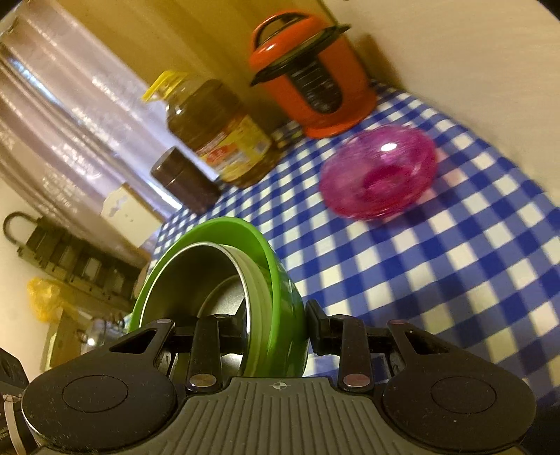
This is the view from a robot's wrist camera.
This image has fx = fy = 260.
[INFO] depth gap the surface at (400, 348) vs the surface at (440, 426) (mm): 33
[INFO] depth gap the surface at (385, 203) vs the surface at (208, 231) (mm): 142
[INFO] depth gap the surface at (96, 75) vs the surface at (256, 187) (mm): 438
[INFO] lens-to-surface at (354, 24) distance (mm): 432
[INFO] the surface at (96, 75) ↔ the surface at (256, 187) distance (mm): 1456
